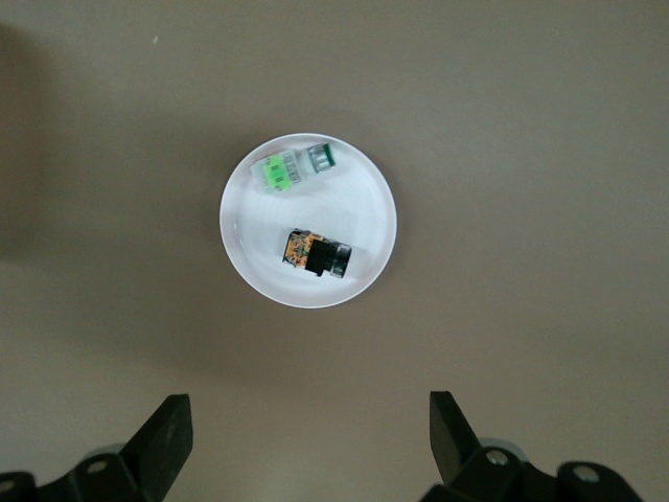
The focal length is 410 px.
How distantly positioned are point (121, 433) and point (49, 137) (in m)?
0.374

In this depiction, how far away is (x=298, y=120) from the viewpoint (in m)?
0.409

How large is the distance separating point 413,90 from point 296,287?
237 mm

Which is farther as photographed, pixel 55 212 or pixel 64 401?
pixel 64 401

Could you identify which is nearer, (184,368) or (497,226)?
(497,226)

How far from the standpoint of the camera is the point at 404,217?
0.427 metres

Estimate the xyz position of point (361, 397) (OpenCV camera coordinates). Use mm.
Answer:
(29, 175, 486)

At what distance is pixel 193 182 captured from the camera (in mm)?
433

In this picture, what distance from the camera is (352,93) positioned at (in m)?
0.398

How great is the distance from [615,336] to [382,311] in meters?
0.259

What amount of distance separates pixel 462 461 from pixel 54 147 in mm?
498

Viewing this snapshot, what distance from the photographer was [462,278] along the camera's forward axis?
43.9 cm

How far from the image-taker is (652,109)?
0.382 m

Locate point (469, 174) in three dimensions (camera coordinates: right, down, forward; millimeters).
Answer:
(135, -80, 410)

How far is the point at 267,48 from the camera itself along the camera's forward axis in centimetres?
39.3

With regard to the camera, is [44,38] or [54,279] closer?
[44,38]

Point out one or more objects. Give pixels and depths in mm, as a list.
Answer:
- orange switch (317, 256): 416 mm

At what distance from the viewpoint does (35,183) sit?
1.460 ft
